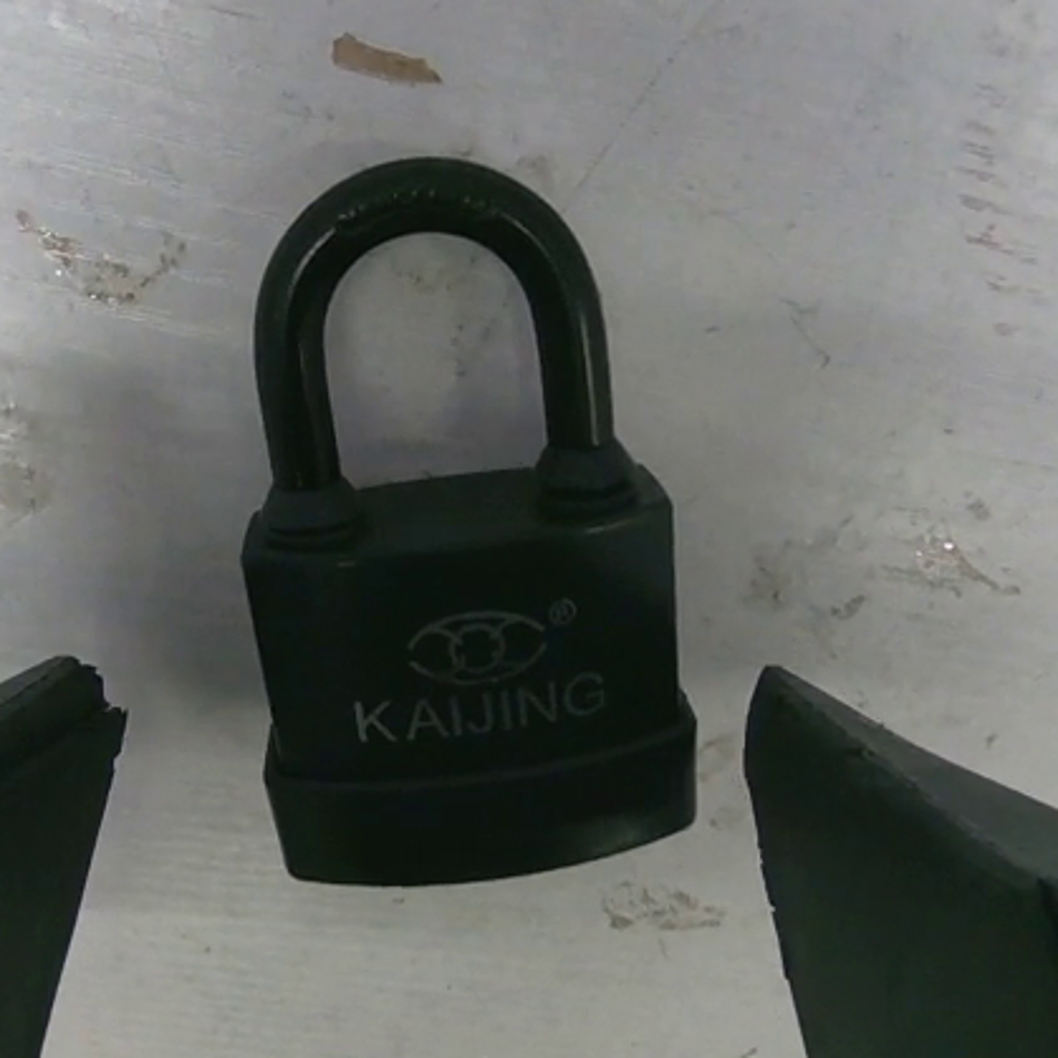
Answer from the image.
What's the biggest dimension of the black padlock? A rough figure will do.
88 mm, roughly.
What does the black padlock measure across? A rough figure will do.
I'd put it at 51 mm.
